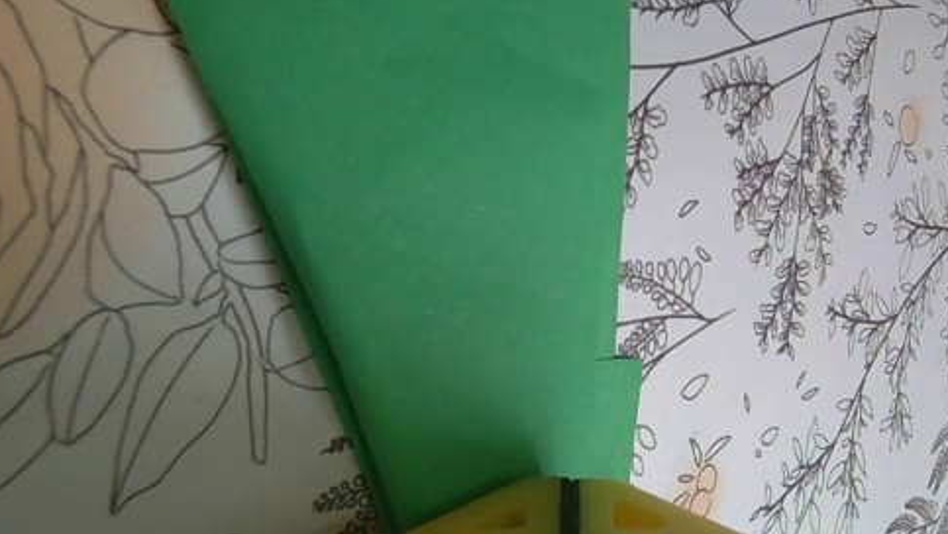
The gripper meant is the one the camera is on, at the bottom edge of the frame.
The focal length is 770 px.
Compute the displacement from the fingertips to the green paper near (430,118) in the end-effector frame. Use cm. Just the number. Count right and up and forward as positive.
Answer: (-1.5, 4.7, 1.2)
